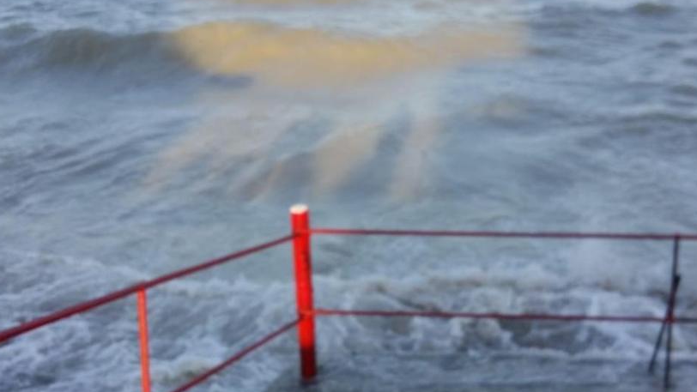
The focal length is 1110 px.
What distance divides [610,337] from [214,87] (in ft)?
37.3

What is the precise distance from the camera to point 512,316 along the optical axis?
664cm

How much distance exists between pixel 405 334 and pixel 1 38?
16.4 meters

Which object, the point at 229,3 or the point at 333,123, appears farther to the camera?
the point at 229,3

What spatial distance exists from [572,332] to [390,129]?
7.33 m

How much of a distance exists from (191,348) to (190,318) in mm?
615

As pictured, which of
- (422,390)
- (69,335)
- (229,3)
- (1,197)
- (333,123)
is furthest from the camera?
(229,3)

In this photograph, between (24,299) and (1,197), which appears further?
(1,197)

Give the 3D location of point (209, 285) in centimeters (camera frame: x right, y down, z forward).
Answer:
(-122, 79, 979)

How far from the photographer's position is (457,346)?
8085 millimetres

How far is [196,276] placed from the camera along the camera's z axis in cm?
1001

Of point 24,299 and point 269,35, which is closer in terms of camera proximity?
point 24,299

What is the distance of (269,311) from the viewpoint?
9251 millimetres

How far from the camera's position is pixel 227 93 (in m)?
17.9

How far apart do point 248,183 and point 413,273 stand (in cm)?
354

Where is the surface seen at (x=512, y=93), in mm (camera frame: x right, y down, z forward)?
(2491, -1554, 16975)

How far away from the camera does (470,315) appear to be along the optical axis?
6830 millimetres

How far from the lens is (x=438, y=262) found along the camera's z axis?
1026cm

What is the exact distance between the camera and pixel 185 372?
7924 mm

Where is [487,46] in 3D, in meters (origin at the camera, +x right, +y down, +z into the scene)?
(2.57, -2.76, 20.67)

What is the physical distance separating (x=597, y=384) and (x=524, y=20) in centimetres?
1658

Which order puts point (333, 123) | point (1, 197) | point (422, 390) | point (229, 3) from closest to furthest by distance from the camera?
point (422, 390)
point (1, 197)
point (333, 123)
point (229, 3)

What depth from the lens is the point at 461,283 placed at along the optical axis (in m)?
9.76
